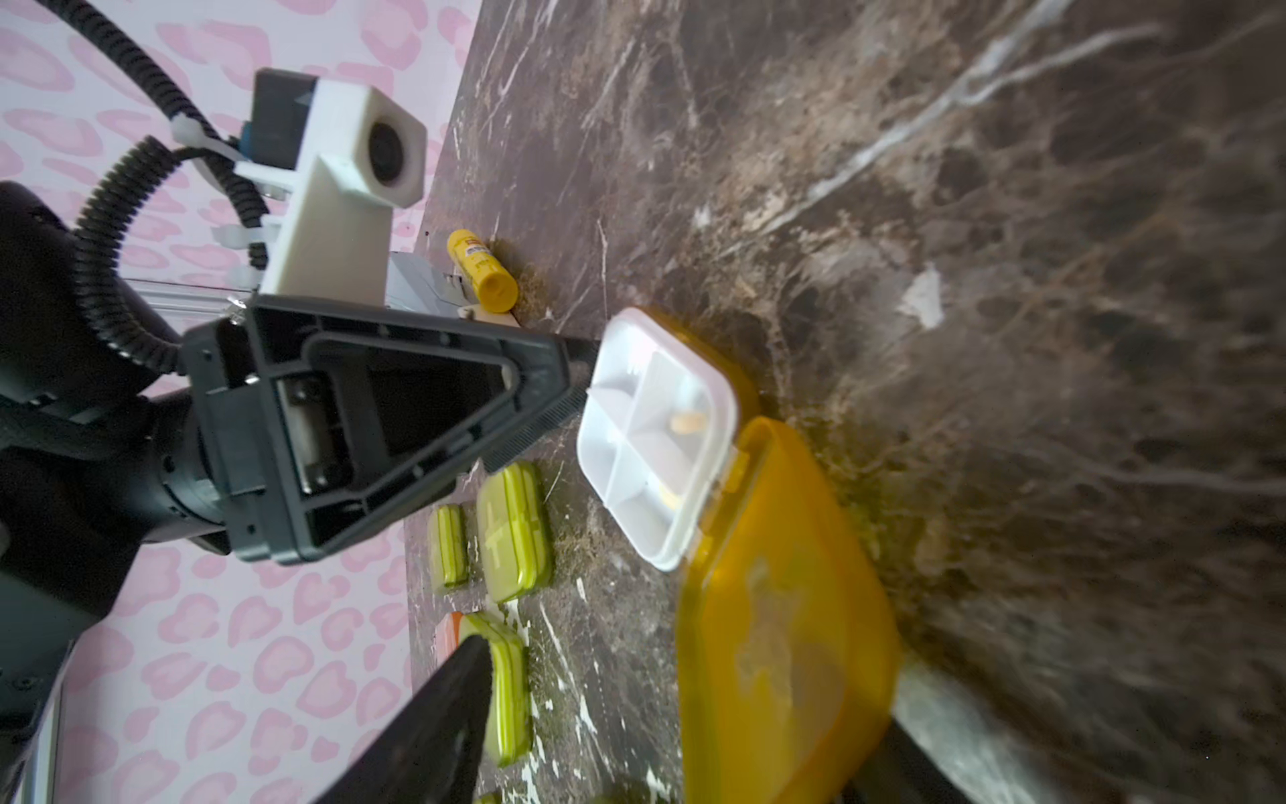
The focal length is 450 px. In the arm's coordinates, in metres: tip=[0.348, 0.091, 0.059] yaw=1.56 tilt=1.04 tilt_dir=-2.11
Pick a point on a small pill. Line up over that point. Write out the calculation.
Small pill: at (689, 421)
Where the gripper would land: (791, 602)
Offset right in the image ≈ -0.025 m
Offset up in the image ≈ 0.046 m
Image right, in the arm's axes = (cos(yaw), sin(yaw)) = (cos(1.56), sin(1.56)) = (0.011, 1.000)
Image up, in the arm's axes = (-sin(yaw), cos(yaw)) = (-1.000, 0.011)
Move = offset right · image right + offset up · image up = -0.025 · (0.011, 1.000) + 0.046 · (-1.000, 0.011) = (-0.046, -0.024) m
Target = tip + move = (0.348, 0.091) + (-0.046, -0.024) = (0.302, 0.067) m
Distance to move = √((-0.046)² + (-0.024)²) = 0.052 m
Lined up before the move (within 0.02 m)? 0.052 ≥ 0.02, so no
